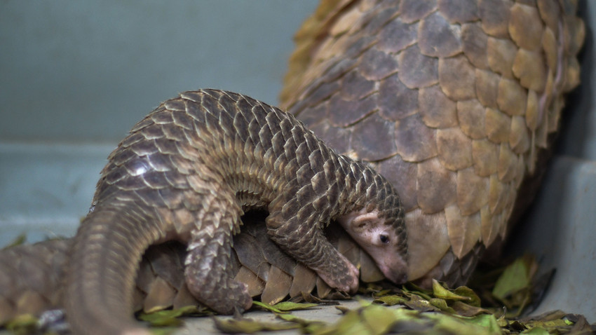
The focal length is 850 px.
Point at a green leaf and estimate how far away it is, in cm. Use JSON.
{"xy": [169, 316], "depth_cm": 47.1}
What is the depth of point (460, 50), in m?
0.63
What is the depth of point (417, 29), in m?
0.64
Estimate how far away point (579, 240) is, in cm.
65.5
